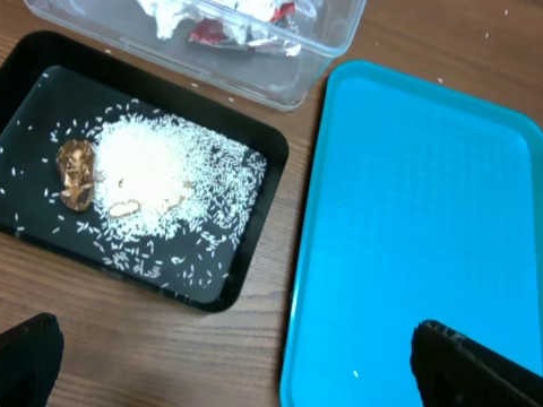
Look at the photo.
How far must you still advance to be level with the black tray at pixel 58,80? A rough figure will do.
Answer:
0.31 metres
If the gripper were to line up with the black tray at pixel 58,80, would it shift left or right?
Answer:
left
